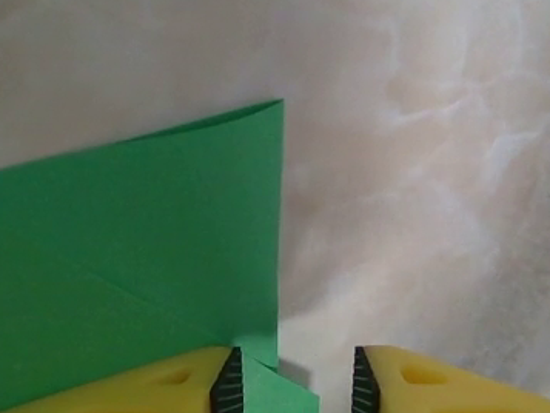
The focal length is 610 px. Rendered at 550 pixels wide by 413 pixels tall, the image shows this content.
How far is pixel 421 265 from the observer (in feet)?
0.410

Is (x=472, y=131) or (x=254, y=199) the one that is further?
(x=472, y=131)

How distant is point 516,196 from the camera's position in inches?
5.58

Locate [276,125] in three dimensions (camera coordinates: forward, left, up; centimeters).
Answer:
(8.2, 0.0, 1.1)

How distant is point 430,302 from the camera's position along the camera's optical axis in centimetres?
13.4

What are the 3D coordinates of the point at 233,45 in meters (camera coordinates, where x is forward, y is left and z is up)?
(0.072, 0.005, 0.019)

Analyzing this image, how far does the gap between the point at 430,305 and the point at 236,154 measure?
7.4 cm

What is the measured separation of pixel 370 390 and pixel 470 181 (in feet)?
0.187

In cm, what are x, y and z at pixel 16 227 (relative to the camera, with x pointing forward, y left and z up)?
(6.3, 2.7, -0.2)

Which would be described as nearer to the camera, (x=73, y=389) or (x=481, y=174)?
(x=73, y=389)

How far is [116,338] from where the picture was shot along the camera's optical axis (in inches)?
3.04

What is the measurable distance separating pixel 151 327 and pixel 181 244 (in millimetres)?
12

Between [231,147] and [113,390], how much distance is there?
3.3 cm

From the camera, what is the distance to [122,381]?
3.12 inches

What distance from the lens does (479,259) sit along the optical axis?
5.60 inches

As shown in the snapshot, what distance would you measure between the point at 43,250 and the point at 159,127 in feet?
0.060

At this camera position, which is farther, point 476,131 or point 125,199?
point 476,131

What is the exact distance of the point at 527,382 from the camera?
0.206 metres

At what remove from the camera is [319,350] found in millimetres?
113

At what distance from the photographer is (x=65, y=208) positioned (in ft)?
0.217

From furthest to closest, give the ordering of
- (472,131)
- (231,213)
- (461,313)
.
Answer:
1. (461,313)
2. (472,131)
3. (231,213)

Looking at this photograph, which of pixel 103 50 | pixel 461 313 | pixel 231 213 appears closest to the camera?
pixel 103 50
